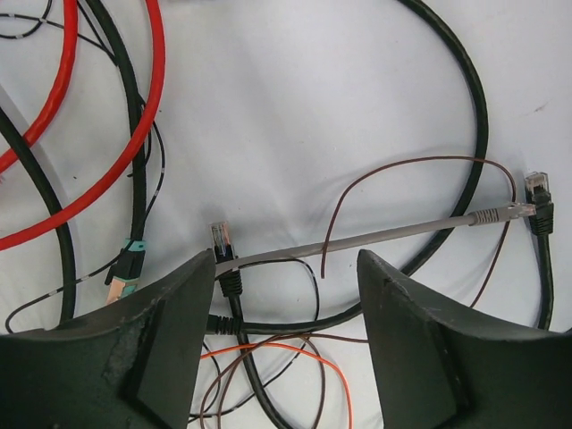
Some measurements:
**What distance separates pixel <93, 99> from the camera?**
approximately 17.9cm

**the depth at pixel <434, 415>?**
approximately 7.5cm

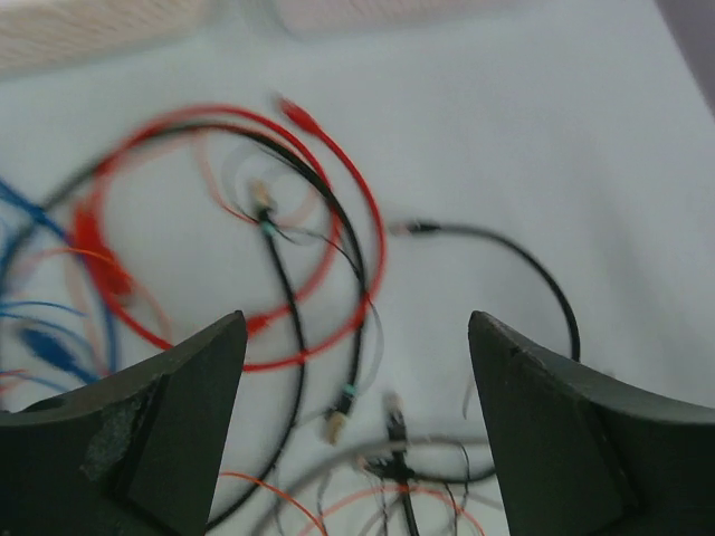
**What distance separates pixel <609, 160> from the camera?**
approximately 45.6cm

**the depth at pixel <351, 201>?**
approximately 36.8cm

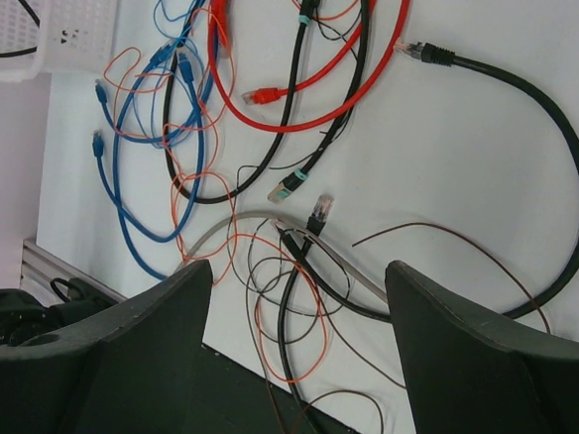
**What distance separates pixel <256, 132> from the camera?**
approximately 39.1cm

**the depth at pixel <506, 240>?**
approximately 25.4cm

